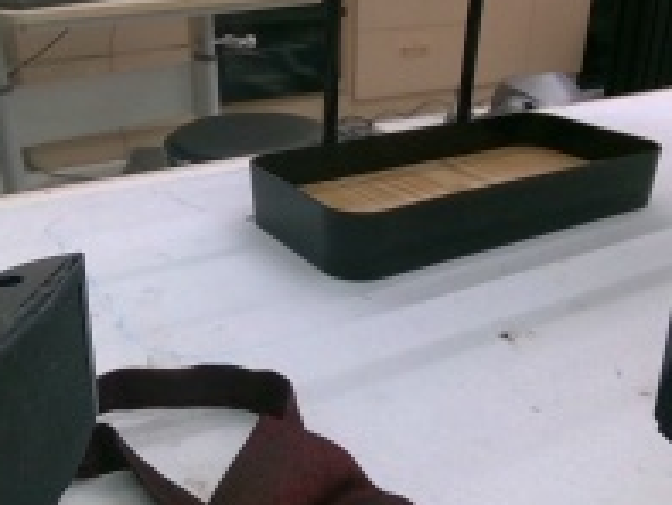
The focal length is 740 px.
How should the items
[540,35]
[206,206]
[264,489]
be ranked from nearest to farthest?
[264,489] → [206,206] → [540,35]

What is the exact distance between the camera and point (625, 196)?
0.377 m

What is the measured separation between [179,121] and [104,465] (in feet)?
6.530

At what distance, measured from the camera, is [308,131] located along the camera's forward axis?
1.389m

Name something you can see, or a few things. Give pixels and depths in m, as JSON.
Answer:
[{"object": "tray", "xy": [465, 220], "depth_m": 0.323}]

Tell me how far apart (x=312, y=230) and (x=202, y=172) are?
5.72 inches

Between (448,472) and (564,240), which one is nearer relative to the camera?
(448,472)

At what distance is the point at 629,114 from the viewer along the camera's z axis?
22.66 inches

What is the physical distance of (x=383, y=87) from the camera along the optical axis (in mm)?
3005

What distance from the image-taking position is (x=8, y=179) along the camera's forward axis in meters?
1.736

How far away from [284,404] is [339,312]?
77 mm

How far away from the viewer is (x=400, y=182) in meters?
0.392

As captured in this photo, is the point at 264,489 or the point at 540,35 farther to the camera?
the point at 540,35

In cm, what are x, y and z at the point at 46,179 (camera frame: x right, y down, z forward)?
(-97.1, -24.5, 243.8)

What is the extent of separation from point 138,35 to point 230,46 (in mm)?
316

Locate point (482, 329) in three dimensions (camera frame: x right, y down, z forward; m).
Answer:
(0.053, 0.028, 0.271)

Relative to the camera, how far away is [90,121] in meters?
1.893

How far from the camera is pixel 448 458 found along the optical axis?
20.5 centimetres
